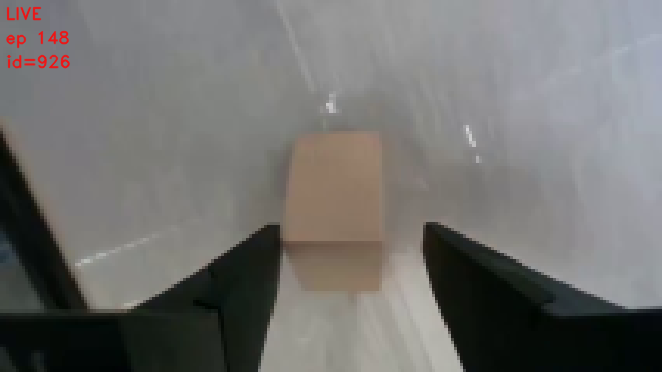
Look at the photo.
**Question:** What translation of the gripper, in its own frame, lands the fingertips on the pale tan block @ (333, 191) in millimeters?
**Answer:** Left by 9mm; up by 15mm; forward by 3mm.

